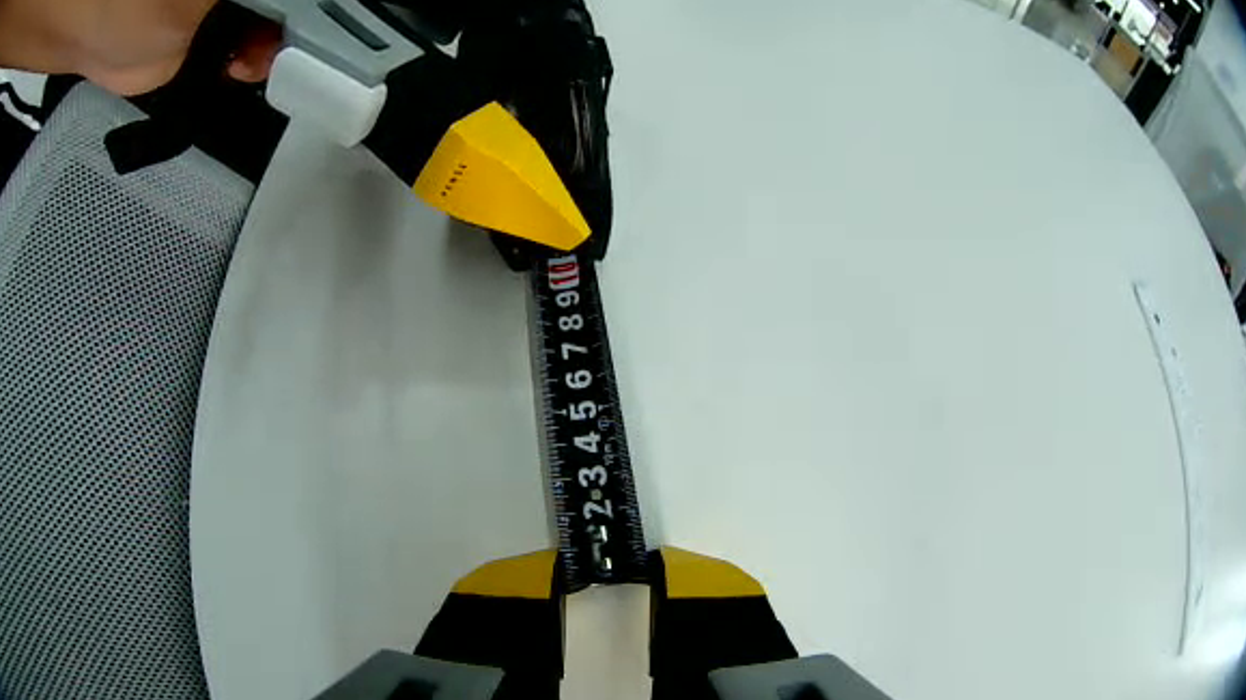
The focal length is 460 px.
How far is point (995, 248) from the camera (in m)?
0.166
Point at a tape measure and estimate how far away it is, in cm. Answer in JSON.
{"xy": [601, 550], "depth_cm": 10.7}
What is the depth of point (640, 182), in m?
0.188
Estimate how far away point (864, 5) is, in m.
0.271
